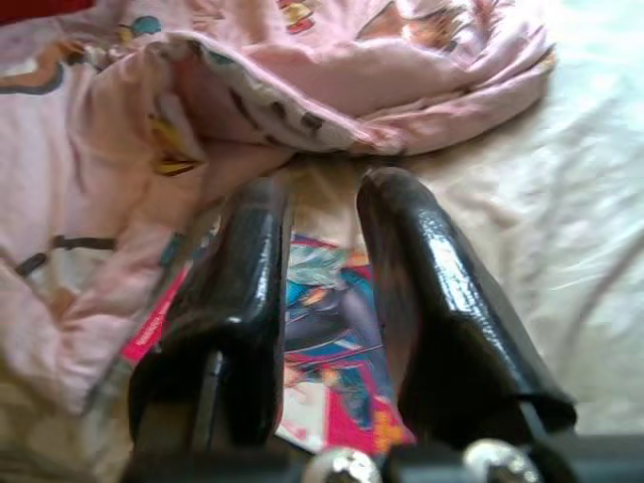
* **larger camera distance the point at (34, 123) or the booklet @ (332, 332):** the point at (34, 123)
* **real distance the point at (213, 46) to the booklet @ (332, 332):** 0.237 m
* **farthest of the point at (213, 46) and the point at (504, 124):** the point at (504, 124)
